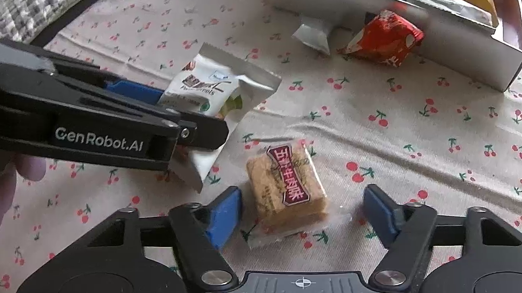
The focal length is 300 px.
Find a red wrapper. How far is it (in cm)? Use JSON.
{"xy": [388, 39], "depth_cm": 20.2}
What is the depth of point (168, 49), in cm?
26.1
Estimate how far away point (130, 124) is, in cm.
8.9
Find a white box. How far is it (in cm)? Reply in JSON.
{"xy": [494, 60], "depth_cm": 20.1}
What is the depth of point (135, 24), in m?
0.297
